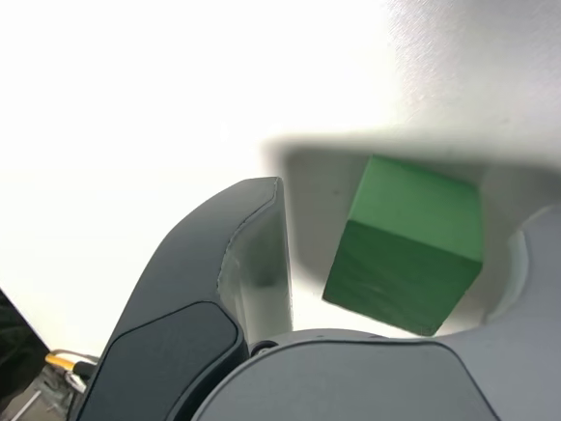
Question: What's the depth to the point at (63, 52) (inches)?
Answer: 6.2 inches or so.

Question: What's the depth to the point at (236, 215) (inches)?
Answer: 3.8 inches or so.

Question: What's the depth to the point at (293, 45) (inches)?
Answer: 4.8 inches or so.

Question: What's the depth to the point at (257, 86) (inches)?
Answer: 5.3 inches or so.

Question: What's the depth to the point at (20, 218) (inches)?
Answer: 10.2 inches or so.

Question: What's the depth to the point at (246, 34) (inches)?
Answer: 4.9 inches or so.

